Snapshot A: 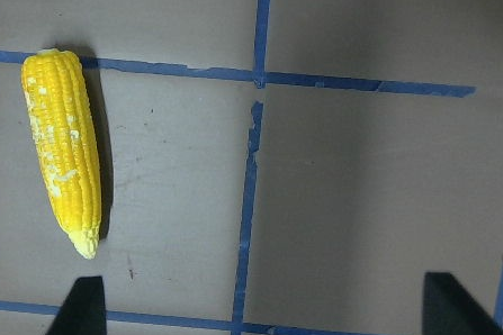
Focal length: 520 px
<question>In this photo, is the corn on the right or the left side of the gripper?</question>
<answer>left</answer>
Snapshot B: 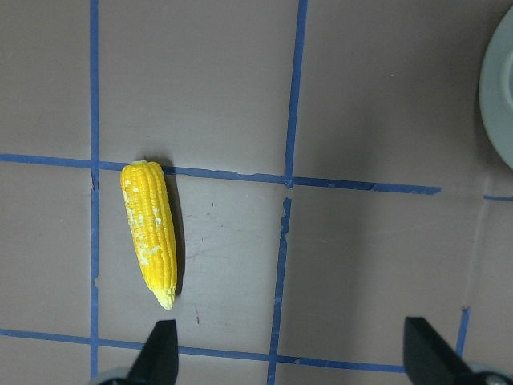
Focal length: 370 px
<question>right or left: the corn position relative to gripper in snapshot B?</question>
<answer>left</answer>
